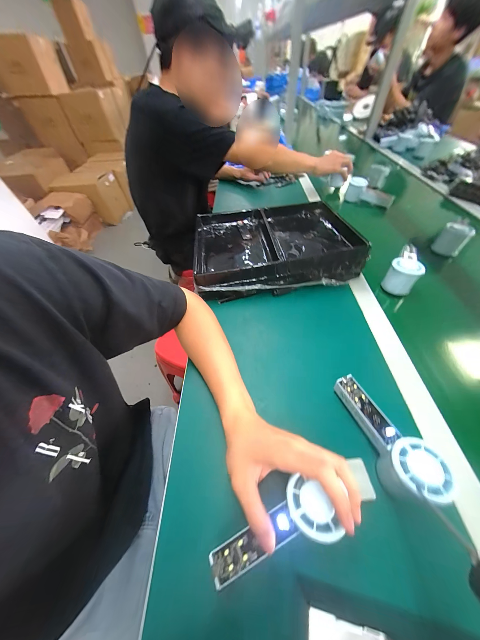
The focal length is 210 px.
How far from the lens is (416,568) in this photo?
0.200m

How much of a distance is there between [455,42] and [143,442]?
2.402 metres

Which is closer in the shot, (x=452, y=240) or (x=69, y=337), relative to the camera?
(x=69, y=337)

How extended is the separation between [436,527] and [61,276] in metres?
0.451

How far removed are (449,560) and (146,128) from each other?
103.9cm

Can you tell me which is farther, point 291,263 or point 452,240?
point 452,240

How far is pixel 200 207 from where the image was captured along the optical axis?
733 millimetres

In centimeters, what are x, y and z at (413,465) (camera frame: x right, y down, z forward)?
(18.6, 15.6, 22.6)

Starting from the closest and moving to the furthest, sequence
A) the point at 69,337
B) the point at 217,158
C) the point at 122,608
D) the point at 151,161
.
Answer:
the point at 69,337 < the point at 122,608 < the point at 217,158 < the point at 151,161

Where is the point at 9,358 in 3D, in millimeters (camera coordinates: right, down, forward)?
(-189, 32, 173)

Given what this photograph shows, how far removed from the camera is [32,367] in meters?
0.188

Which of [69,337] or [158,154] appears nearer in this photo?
[69,337]

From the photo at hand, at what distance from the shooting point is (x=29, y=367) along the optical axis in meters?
0.185

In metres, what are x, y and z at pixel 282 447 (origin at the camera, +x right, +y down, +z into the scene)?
(0.044, 0.134, 0.221)

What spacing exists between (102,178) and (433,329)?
2.906 metres

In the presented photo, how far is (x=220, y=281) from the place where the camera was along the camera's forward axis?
17.61 inches

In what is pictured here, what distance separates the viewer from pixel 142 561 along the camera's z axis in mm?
349

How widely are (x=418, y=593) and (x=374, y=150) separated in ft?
5.352

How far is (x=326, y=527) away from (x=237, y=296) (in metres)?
0.375

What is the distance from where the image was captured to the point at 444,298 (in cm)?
56.5

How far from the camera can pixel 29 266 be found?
184 millimetres

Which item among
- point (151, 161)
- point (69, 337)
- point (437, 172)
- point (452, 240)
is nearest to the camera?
point (69, 337)

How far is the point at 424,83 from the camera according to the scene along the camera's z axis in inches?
51.21
